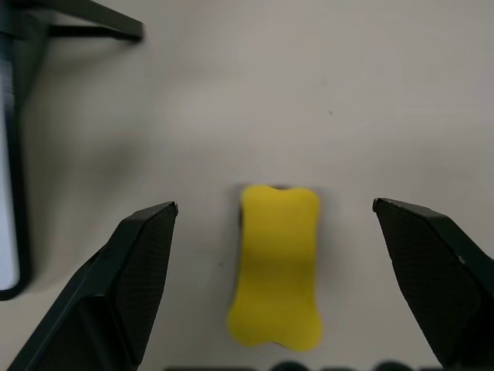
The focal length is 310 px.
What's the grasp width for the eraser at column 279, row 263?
3.5 centimetres or so.
